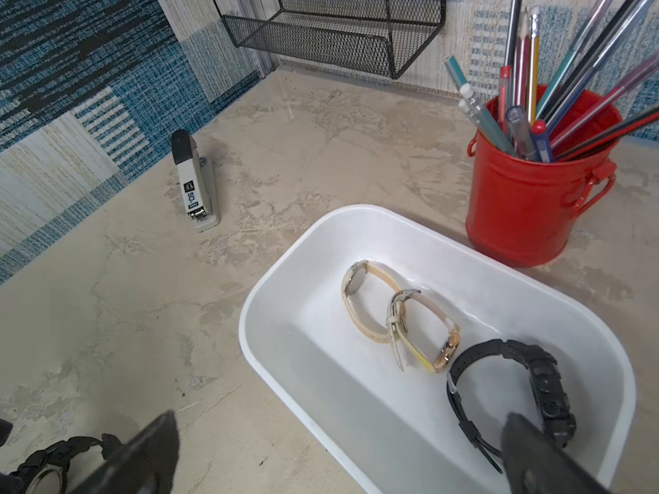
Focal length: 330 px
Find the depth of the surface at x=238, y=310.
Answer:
About 355 millimetres.
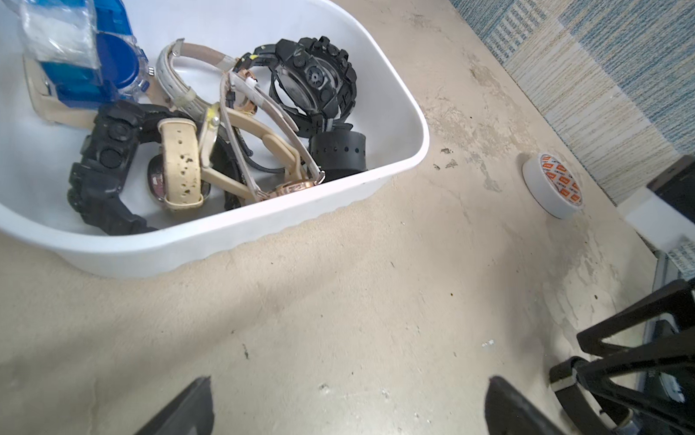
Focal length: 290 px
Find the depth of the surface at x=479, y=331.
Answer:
About 236 millimetres.
